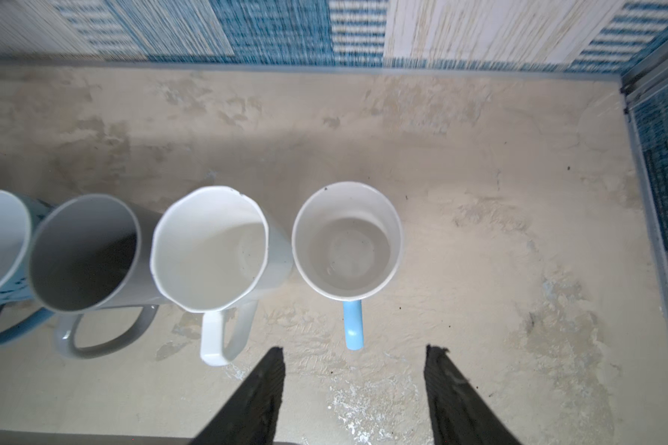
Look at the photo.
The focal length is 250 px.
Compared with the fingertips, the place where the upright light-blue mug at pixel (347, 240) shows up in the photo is higher.
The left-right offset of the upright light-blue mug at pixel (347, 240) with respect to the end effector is 0.2 in to the left.
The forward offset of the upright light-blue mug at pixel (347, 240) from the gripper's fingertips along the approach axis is 7.0 in.
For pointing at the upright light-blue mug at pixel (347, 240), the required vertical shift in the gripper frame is down.
